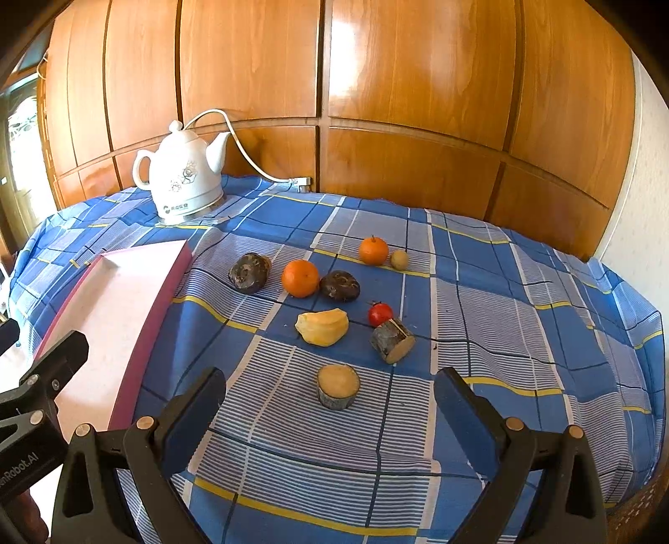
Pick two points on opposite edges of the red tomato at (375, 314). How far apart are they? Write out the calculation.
Physical size ≈ 2.6 cm
Edges: (368, 320), (390, 306)
Size in pixels = √((390 - 368)² + (320 - 306)²) = 26 px
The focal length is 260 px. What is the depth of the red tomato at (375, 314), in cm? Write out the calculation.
Depth = focal length · physical size / size in pixels = 260 · 2.6 / 26 = 26.0 cm
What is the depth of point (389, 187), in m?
0.507
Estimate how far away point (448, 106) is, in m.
0.357
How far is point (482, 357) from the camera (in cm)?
23.3
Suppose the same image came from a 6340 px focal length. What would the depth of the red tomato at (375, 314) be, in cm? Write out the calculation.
Depth = focal length · physical size / size in pixels = 6340 · 2.6 / 26 = 634.0 cm
